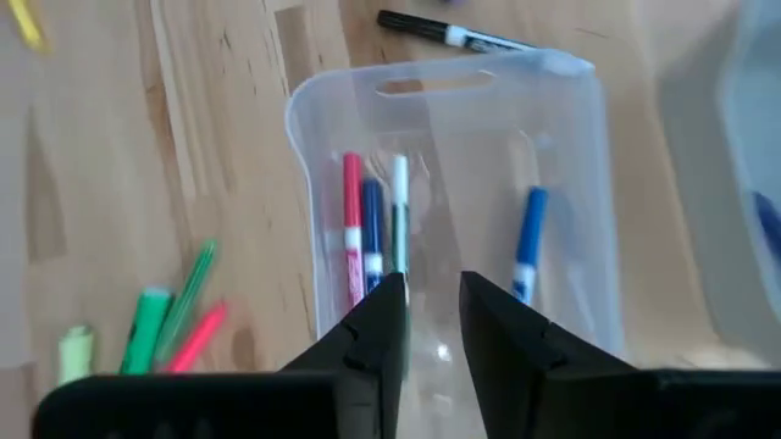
Cam view up-or-down from the gripper axis for the green marker at pixel <175, 329>	Down
fingers to the green marker at pixel <175, 329> forward along the tool axis	12.1 cm
left or right from the jaws to the green marker at pixel <175, 329>	Left
